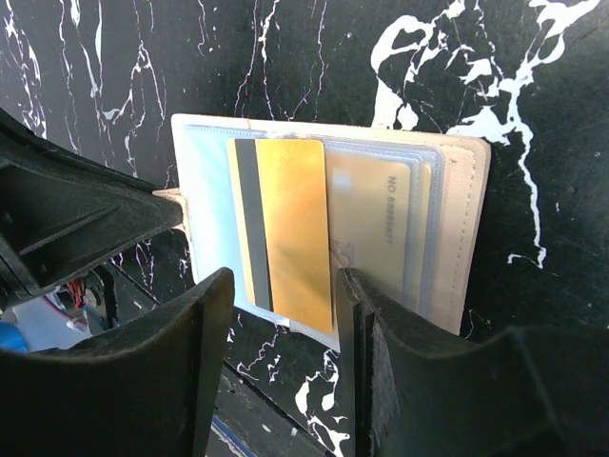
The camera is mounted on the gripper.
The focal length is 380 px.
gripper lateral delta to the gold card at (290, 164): right: 0.3 centimetres
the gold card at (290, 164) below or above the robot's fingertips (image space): above
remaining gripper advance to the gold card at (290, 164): 3.8 centimetres
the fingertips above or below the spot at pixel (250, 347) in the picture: above
